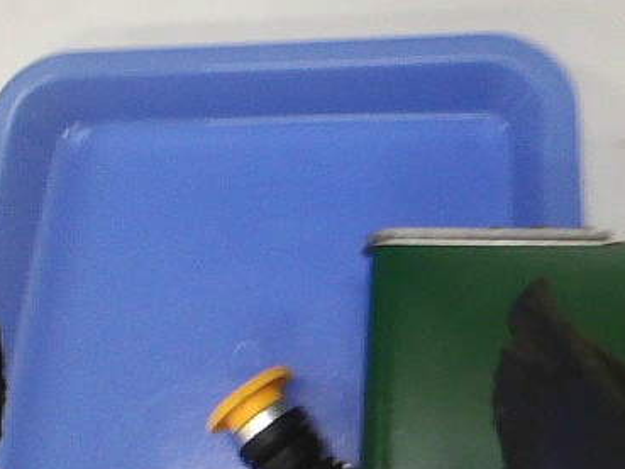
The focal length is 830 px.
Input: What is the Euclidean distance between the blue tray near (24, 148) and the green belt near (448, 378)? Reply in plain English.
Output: It's about 20.4 centimeters.
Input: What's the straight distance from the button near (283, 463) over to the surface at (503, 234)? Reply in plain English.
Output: ~11.1 centimeters
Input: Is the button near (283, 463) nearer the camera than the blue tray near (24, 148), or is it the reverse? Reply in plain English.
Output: The button, by the look of it.
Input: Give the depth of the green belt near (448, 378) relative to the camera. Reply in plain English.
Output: Approximately 26.6 centimeters.
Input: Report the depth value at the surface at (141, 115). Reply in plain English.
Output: Maybe 37.4 centimeters.
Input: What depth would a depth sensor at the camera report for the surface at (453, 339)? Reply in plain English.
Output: Estimated at 26.9 centimeters.
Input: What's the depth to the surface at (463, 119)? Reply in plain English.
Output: 35.4 centimeters.
